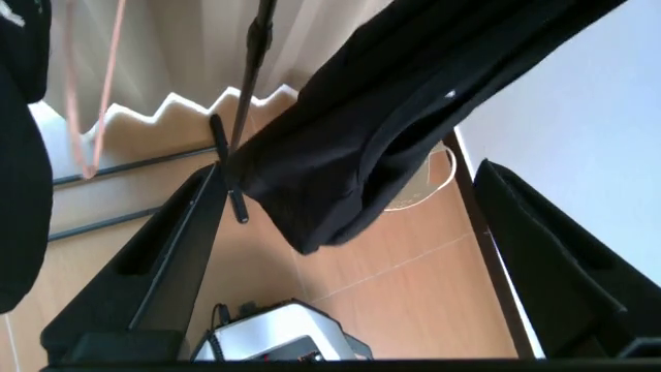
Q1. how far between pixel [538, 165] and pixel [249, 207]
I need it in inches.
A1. ~41.1 in

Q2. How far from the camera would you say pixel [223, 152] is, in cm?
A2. ~120.9 cm

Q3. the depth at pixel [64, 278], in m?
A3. ~1.006 m

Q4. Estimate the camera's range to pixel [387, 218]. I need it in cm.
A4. ~140.6 cm

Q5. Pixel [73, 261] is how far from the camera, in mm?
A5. ~1022 mm

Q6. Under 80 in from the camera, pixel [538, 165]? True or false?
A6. true

